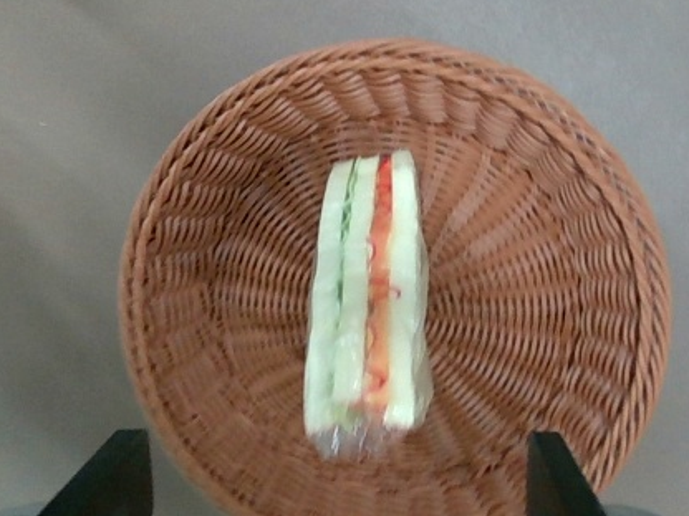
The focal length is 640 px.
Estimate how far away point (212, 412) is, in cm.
38.3
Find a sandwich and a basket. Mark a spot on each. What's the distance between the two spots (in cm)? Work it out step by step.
Sandwich: at (368, 316), depth ≈ 28.9 cm
Basket: at (554, 278), depth ≈ 36.6 cm
Difference in the image plane ≈ 10.3 cm
Depth difference = 36.6 - 28.9 = 7.7 cm
Total distance = √(difference in the image plane² + depth difference²) = √(10.3² + 7.7²) = 12.9 cm
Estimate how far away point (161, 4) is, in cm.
37.5
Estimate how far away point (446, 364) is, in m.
0.379
